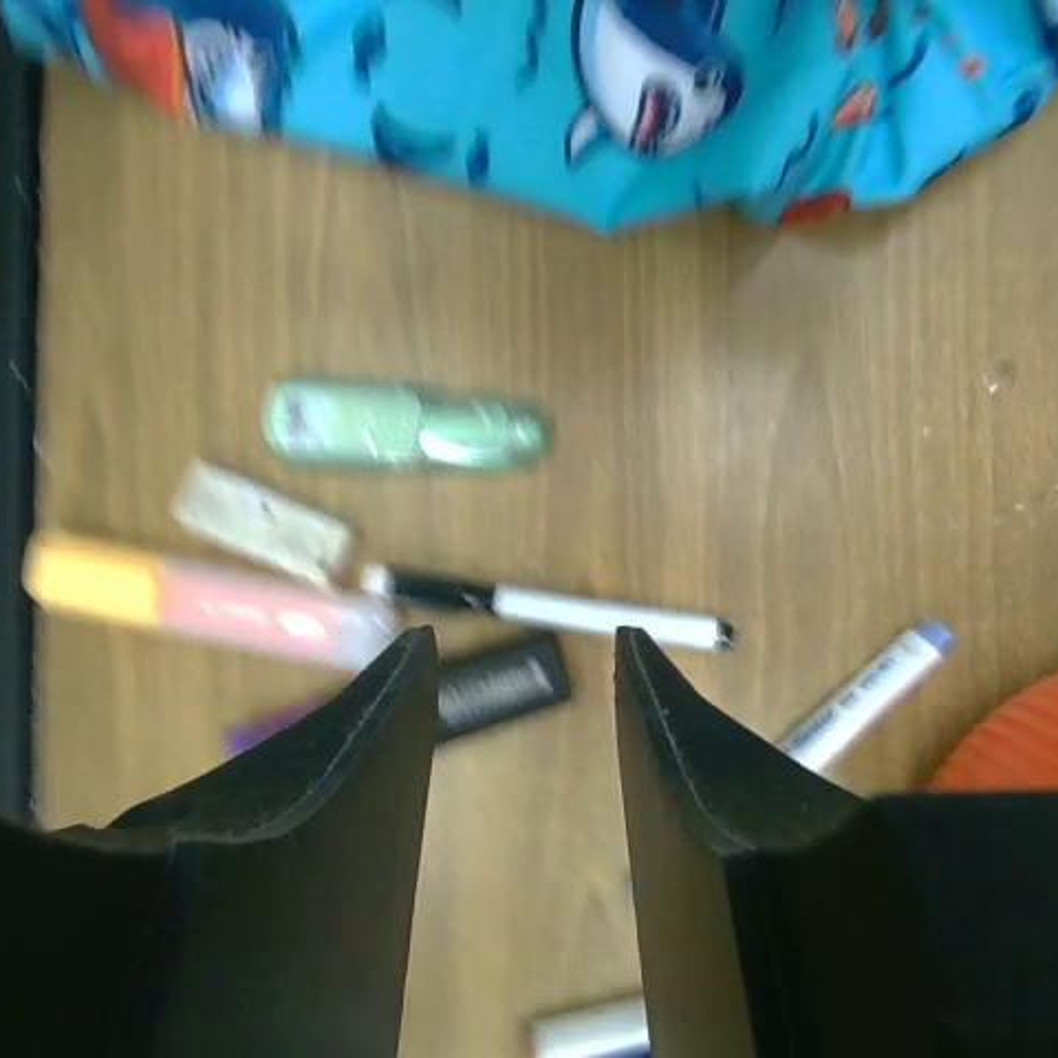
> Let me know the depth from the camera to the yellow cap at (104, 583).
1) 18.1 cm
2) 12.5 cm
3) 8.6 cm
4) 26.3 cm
4)
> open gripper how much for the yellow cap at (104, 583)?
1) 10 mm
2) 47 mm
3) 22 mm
3)
